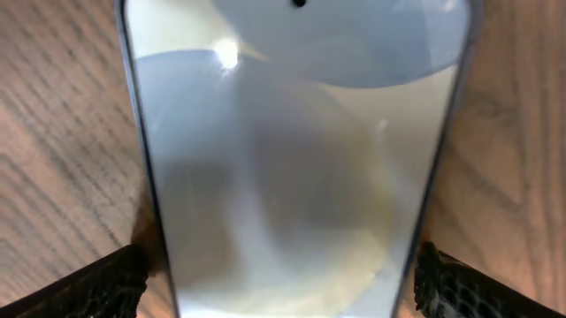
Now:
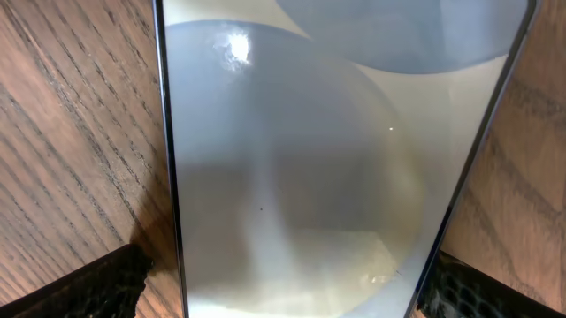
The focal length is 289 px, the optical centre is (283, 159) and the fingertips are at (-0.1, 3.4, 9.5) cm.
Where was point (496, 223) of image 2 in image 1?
[462, 220]
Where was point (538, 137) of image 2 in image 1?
[488, 136]
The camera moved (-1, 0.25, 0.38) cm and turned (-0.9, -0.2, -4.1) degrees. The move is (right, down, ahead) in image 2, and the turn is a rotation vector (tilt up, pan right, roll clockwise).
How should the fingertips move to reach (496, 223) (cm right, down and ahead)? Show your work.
Match in image 1: (462, 220)
Lens distortion: small
Without the rotation = (462, 220) rotated by (0.9, 0.2, 4.1) degrees = (458, 228)
Disparity in x = 458 − 496 = -38 px
Pixels from centre = 458 − 283 = 175 px
Depth = (focal length × move right − pixels from centre × move ahead) ÷ disparity = (289 × (-1) − 175 × 0.38) ÷ (-38) = (-289 − 66.5) ÷ (-38) = -355.5 ÷ (-38) = 9.4 cm
Right of the camera = (x − centre x) × depth ÷ focal length = (496 − 283) × 9.4 ÷ 289 = 6.9 cm
Down from the camera = (y − centre y) × depth ÷ focal length = (223 − 159) × 9.4 ÷ 289 = 2.1 cm
Offset = (right, down, depth) − fingertips = (6.9, 2.1, 9.4) − (-0.1, 3.4, 9.5) = (7.0, -1.3, -0.1) cm
Would closing now pinch that exact spot? no
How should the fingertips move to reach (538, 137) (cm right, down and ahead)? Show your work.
Match in image 1: (488, 136)
Lens distortion: small
Without the rotation = (488, 136) rotated by (0.9, 0.2, 4.1) degrees = (491, 146)
Disparity in x = 491 − 538 = -47 px
Pixels from centre = 491 − 283 = 208 px
Depth = (focal length × move right − pixels from centre × move ahead) ÷ disparity = (289 × (-1) − 208 × 0.38) ÷ (-47) = (-289 − 79.04) ÷ (-47) = -368.04 ÷ (-47) = 7.8 cm
Right of the camera = (x − centre x) × depth ÷ focal length = (538 − 283) × 7.8 ÷ 289 = 6.9 cm
Down from the camera = (y − centre y) × depth ÷ focal length = (137 − 159) × 7.8 ÷ 289 = -0.6 cm
Offset = (right, down, depth) − fingertips = (6.9, -0.6, 7.8) − (-0.1, 3.4, 9.5) = (7.0, -4.0, -1.7) cm
Would closing now pinch that exact spot? no
